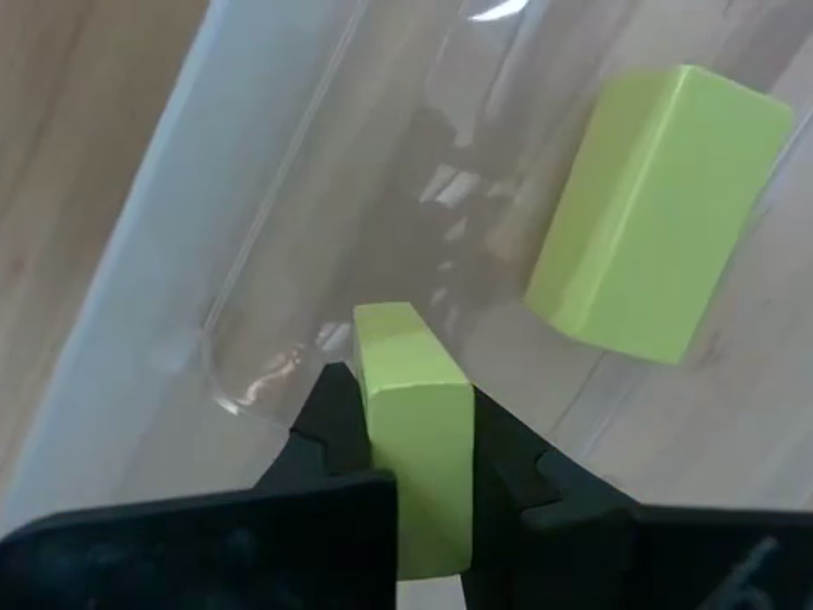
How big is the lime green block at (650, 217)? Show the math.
Real span ~ 6.0 cm
Edge pixels: (596, 345), (712, 74)
Apparent span = sqrt((712 - 596)**2 + (345 - 74)**2) = 295 px
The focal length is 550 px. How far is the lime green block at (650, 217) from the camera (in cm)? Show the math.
Distance from the camera = focal length * real span / apparent span = 550 * 6.0 / 295 = 11.2 cm
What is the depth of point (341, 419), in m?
0.080
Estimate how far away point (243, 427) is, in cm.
15.9
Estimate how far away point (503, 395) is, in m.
0.166
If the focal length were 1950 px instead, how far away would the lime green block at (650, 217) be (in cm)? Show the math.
Distance from the camera = focal length * real span / apparent span = 1950 * 6.0 / 295 = 39.7 cm
